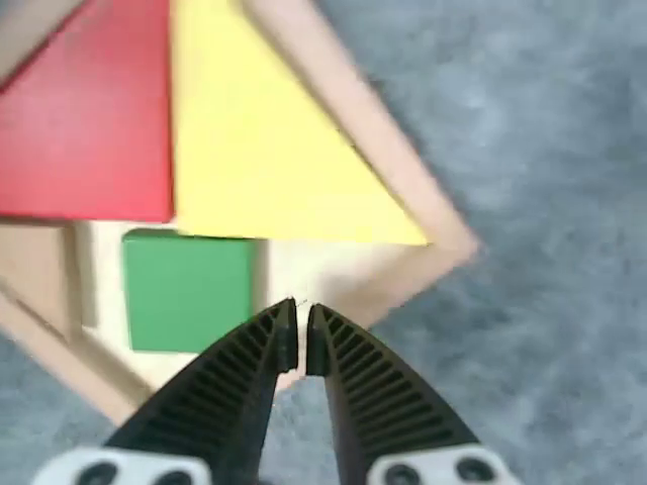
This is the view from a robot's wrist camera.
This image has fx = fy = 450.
The yellow triangle at (268, 169) and the green square at (187, 283) are 39 mm apart.
In camera coordinates, the yellow triangle at (268, 169) has a depth of 119 mm.
In reality, the green square at (187, 283) is 35 mm wide.
